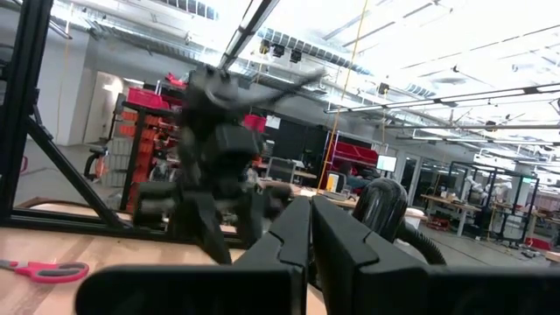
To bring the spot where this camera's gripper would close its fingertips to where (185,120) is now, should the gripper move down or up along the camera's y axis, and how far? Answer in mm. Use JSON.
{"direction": "up", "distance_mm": 65}

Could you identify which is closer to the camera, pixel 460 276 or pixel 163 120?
pixel 460 276

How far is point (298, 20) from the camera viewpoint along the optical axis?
4.02 m

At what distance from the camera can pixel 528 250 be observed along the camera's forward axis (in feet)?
15.37

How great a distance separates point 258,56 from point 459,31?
293.2 cm

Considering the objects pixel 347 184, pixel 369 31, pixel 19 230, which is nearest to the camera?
pixel 19 230

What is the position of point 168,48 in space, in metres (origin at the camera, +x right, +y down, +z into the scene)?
(-1.981, -1.936, 4.949)

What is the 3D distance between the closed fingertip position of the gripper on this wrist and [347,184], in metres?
3.10

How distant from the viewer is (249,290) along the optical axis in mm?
35

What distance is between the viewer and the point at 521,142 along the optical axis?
5013 mm

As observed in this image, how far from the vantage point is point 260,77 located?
4.99 m

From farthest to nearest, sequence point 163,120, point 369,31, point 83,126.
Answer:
point 83,126, point 369,31, point 163,120

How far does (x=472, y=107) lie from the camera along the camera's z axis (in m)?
4.97

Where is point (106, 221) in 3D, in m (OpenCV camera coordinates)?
(-0.396, 0.143, 0.637)

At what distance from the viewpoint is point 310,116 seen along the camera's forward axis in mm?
5052

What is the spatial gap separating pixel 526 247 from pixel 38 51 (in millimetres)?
6436

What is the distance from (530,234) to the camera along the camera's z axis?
470.3 centimetres

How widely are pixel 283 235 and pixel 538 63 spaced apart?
5390 mm

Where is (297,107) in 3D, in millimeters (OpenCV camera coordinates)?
(295, -913, 5024)

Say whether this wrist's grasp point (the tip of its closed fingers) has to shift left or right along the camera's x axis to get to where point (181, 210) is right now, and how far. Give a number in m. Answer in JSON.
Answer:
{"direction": "left", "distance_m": 0.111}

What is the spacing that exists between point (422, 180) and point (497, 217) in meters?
1.39

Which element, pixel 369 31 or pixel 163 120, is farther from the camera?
pixel 369 31

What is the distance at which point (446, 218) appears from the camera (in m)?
5.17

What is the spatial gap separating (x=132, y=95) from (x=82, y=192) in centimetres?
205.3

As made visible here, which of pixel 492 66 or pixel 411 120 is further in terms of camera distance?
pixel 411 120

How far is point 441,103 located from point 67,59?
6202mm

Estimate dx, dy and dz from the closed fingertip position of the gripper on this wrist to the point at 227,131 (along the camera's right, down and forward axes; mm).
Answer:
(-67, -47, 192)
